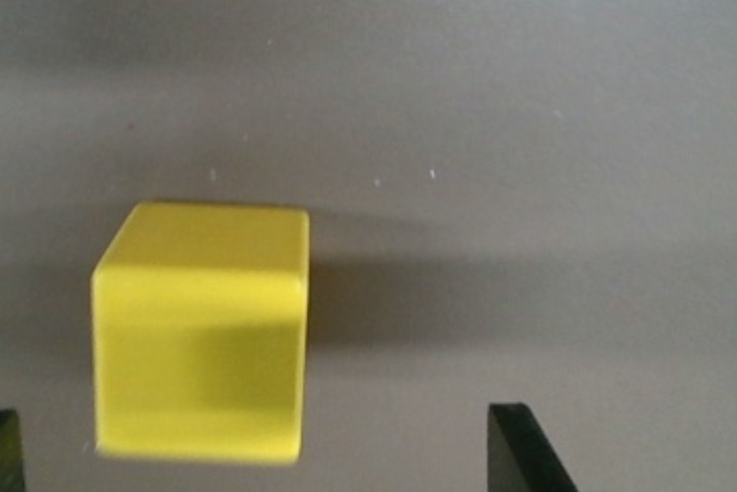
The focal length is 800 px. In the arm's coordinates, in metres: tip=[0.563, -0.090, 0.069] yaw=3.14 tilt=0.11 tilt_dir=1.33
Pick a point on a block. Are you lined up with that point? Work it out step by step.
Block: at (201, 283)
Going straight down, the gripper lands at: (263, 365)
Gap right in the image ~ -0.014 m
Gap up in the image ~ 0.021 m
Image right, in the arm's axes = (cos(yaw), sin(yaw)) = (cos(3.14), sin(3.14)) = (-1.000, 0.002)
Image up, in the arm's axes = (-sin(yaw), cos(yaw)) = (-0.002, -1.000)
Move = gap right * image right + gap up * image up = -0.014 * (-1.000, 0.002) + 0.021 * (-0.002, -1.000) = (0.014, -0.021) m
New position = tip + move = (0.563, -0.090) + (0.014, -0.021) = (0.577, -0.111) m
Distance to move = sqrt(0.014**2 + (-0.021)**2) = 0.025 m
Lined up (within 0.02 m)? 0.025 >= 0.02, so no
